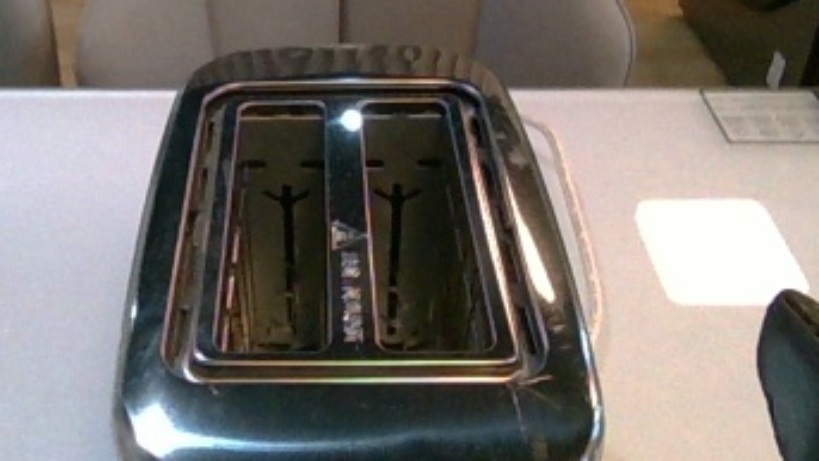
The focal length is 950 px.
1. What's the spacing between the jaw tips and the silver two-slot toaster near (349,311) (centimetres)?
Around 22.0 cm
